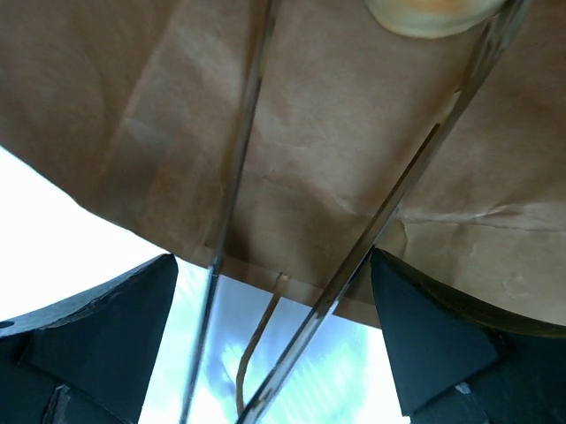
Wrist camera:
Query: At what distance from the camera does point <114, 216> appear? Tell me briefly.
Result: It's 6.6 inches away.
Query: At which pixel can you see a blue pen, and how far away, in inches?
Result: This photo doesn't show any blue pen.
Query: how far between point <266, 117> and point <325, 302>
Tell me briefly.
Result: Somewhere around 3.3 inches.
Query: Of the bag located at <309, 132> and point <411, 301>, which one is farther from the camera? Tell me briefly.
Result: The bag located at <309, 132>.
